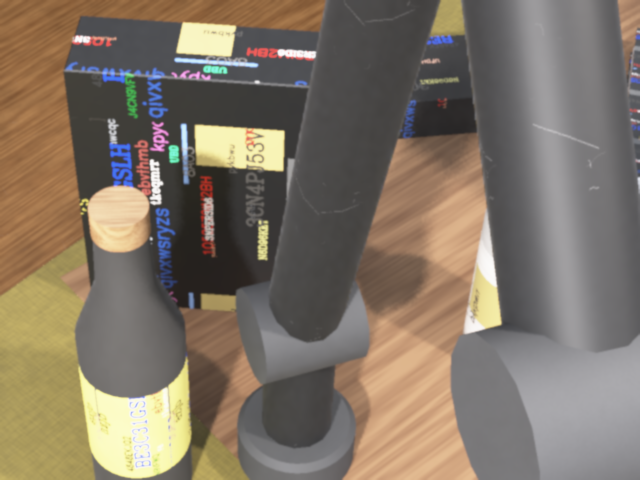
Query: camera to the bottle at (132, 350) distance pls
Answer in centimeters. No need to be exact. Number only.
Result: 68
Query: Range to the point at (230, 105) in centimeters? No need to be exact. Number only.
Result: 77
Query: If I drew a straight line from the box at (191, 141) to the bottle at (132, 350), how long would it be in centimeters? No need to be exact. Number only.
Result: 16
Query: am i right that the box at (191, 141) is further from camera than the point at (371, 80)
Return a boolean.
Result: true
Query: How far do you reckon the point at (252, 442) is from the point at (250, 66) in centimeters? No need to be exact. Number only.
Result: 23
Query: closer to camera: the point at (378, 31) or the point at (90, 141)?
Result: point at (378, 31)
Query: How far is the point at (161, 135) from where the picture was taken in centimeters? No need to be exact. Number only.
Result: 79
